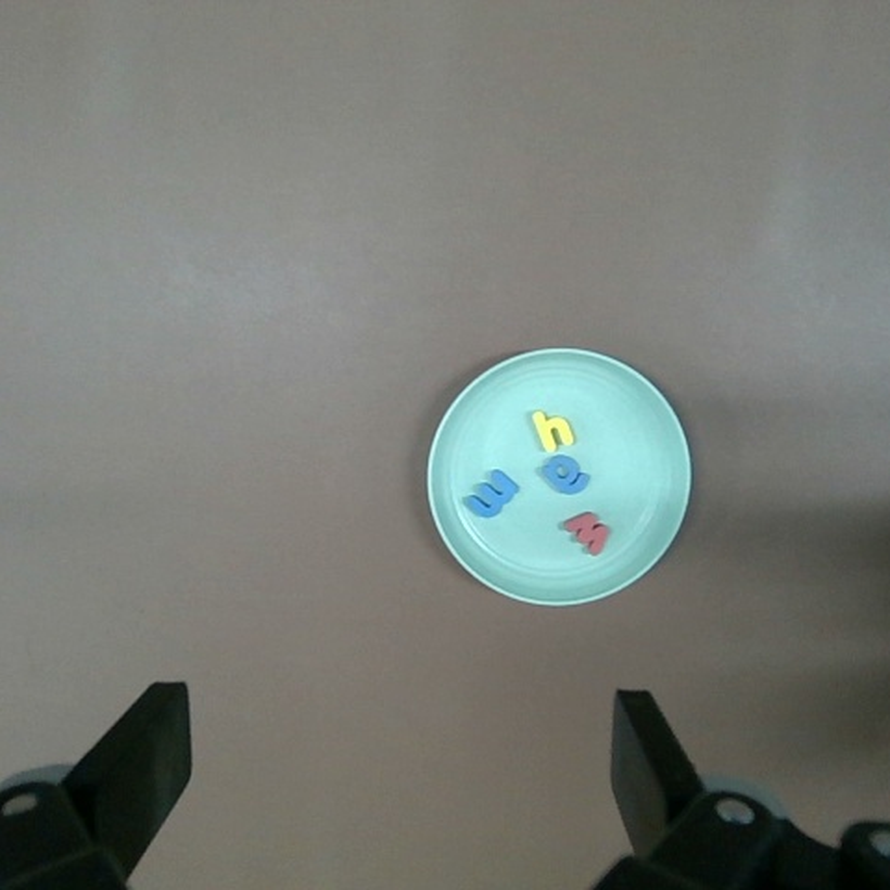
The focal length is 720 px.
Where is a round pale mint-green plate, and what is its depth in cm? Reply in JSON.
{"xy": [631, 449], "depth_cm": 56.2}
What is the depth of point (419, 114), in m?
0.535
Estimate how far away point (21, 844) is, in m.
0.095
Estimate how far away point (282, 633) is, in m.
0.602
